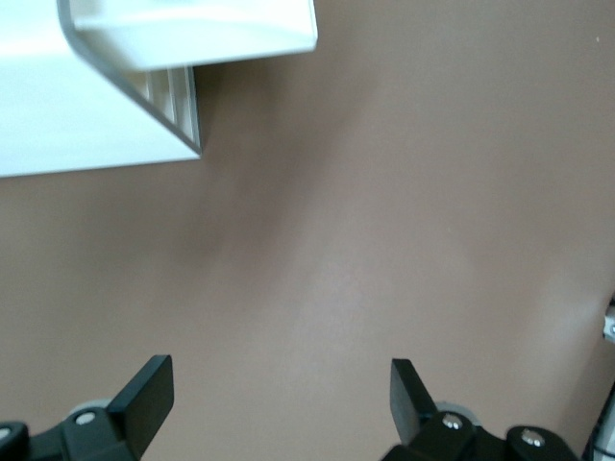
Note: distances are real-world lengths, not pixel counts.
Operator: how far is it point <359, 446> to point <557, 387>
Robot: Straight line: 26.6 cm.
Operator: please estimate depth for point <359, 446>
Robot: Its depth is about 46.9 cm.
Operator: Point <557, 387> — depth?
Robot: I'd say 47.5 cm.
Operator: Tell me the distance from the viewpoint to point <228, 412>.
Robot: Looks like 46.9 cm.
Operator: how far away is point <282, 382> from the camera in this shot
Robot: Approximately 47.1 cm.
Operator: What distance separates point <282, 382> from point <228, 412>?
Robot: Roughly 7.9 cm in a straight line.
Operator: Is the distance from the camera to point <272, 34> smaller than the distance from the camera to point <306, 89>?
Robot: yes
